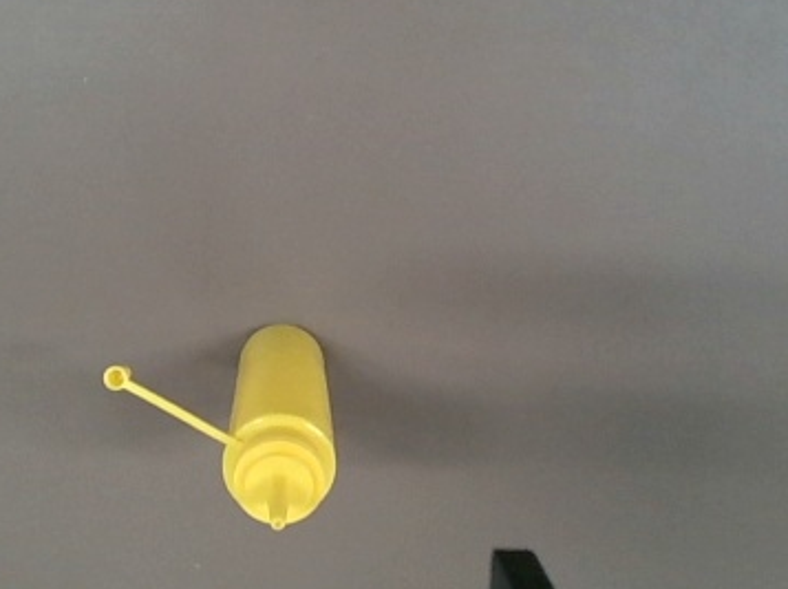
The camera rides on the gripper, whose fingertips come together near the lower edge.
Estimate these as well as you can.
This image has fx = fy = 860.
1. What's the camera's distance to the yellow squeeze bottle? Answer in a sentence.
It's about 13.4 inches away.
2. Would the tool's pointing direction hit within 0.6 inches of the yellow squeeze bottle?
nope
